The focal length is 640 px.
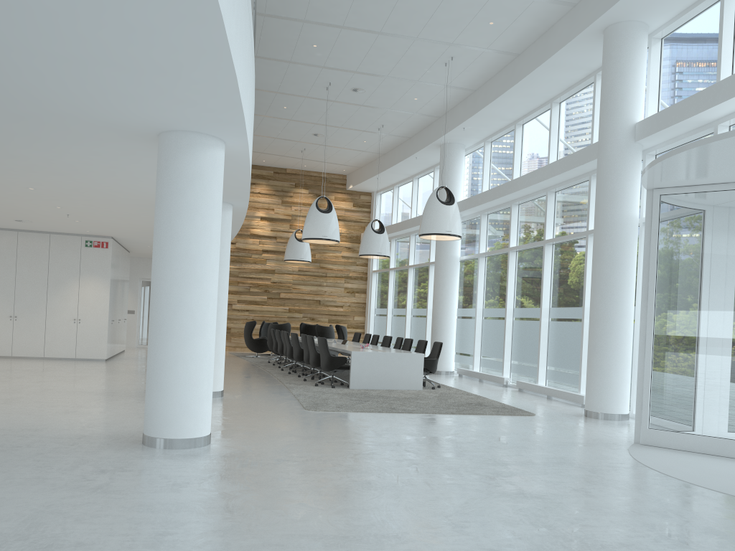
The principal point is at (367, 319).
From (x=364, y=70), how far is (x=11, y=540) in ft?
40.0

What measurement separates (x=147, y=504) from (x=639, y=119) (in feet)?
29.5

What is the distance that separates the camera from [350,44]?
12419mm

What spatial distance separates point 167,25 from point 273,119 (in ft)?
46.1

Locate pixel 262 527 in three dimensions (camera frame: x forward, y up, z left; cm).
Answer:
(404, -132, 67)

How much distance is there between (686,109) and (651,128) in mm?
767

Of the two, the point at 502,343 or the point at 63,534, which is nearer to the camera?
the point at 63,534

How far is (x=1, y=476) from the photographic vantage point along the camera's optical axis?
491 centimetres

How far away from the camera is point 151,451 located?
6.04m

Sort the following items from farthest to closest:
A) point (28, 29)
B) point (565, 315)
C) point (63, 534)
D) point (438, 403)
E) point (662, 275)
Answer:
point (565, 315) > point (438, 403) > point (662, 275) > point (28, 29) > point (63, 534)

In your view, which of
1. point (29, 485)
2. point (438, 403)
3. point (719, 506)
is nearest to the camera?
point (29, 485)

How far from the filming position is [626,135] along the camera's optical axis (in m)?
9.76

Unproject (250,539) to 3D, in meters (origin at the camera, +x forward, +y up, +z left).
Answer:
(3.81, -1.32, 0.70)

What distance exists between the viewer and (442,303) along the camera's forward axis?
55.3 ft

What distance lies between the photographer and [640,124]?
31.7ft

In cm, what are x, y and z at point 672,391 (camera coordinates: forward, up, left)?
(758, -86, -364)

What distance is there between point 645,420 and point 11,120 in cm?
767

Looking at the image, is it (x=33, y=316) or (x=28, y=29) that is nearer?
(x=28, y=29)

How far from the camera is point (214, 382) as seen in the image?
10036 mm

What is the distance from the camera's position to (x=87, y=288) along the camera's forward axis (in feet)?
51.3

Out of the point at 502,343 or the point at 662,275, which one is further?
the point at 502,343

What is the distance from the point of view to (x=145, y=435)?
20.7 feet

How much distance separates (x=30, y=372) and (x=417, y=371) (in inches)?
297
